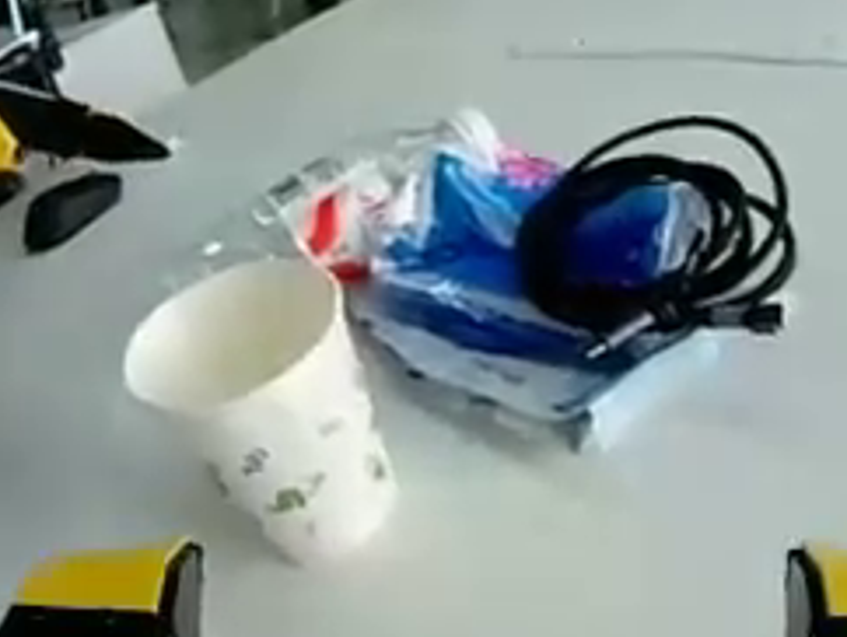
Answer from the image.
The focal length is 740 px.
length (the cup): 98 millimetres
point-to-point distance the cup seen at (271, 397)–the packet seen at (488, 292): 128 millimetres
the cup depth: 181 millimetres
